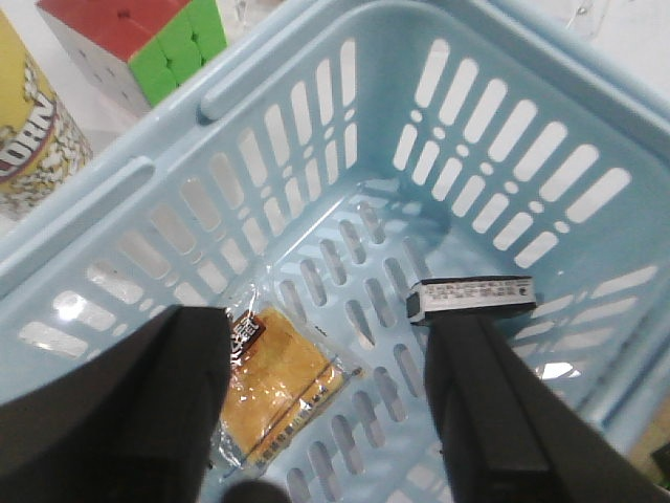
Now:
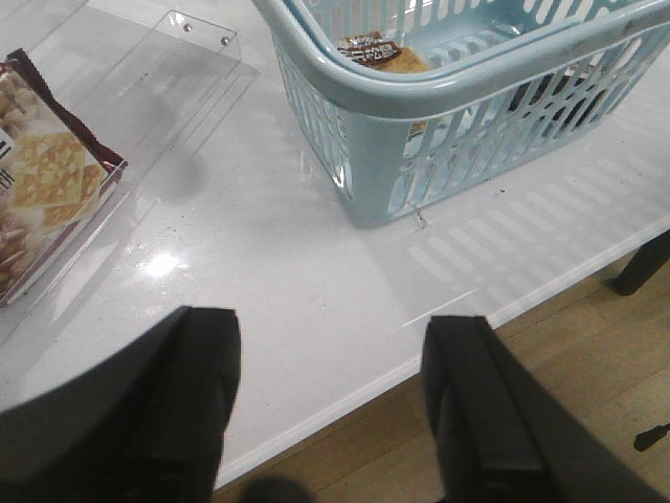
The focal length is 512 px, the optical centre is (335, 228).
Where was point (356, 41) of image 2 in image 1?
hidden
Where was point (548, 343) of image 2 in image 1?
hidden
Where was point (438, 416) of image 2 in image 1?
on the gripper
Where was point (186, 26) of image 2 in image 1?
out of view
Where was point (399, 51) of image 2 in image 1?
[261, 326]
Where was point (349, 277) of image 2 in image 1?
out of view
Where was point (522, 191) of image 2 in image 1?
hidden
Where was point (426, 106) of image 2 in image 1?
out of view
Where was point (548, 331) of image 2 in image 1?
hidden
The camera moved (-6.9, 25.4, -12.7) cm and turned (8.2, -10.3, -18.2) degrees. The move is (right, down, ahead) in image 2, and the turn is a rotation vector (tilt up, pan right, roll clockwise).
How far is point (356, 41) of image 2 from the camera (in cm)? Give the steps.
Match in image 1: hidden, so can't triangulate
Estimated depth ≈ 44.9 cm
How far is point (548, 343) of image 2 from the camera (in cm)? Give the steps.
Match in image 1: hidden, so can't triangulate
Estimated depth ≈ 108.2 cm
